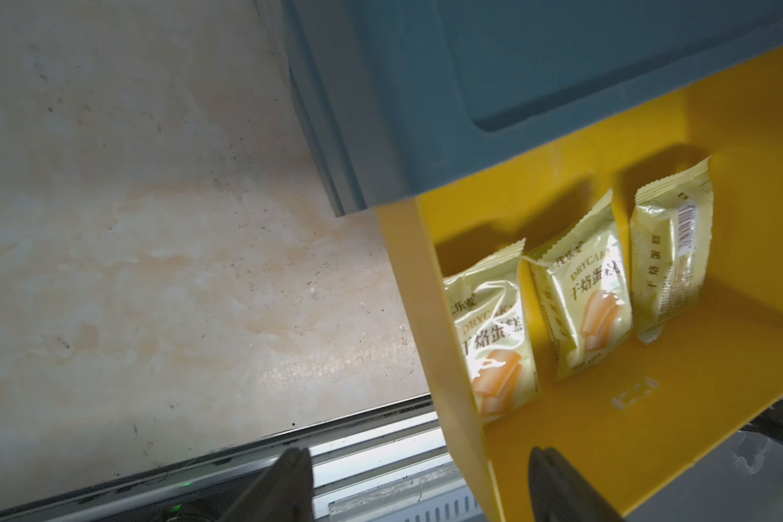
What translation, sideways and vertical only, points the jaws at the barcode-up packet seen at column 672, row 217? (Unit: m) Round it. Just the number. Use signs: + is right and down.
[0.13, -0.04]

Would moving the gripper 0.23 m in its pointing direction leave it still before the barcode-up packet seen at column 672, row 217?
no

